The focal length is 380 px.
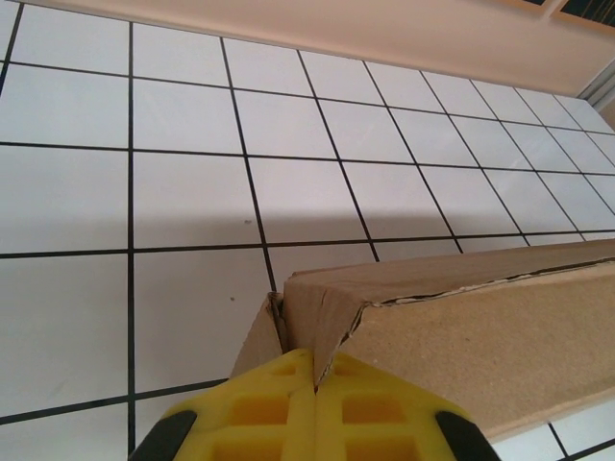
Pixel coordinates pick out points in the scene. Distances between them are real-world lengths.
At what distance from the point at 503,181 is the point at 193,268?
1.285ft

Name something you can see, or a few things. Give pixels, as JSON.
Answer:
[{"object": "paper box", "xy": [481, 327]}]

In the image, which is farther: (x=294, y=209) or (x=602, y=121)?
(x=602, y=121)

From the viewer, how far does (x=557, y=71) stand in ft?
2.294

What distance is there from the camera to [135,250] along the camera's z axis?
0.273 meters

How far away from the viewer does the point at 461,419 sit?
62 mm

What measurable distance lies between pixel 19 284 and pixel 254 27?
418 millimetres

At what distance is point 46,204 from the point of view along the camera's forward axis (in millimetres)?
271

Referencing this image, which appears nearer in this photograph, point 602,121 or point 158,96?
point 158,96

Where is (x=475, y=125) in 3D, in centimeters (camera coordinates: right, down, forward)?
(23.8, -15.1, 53.0)

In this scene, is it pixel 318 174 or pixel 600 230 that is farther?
pixel 600 230

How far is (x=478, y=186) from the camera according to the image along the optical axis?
0.449 metres

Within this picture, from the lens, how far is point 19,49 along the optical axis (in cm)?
34.6

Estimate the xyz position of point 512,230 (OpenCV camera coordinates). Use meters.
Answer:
(0.232, -0.003, 0.423)

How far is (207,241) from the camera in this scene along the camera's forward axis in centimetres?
29.5

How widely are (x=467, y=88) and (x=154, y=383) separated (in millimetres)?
592

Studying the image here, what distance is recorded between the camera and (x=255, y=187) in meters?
0.341

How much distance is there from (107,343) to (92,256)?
63mm
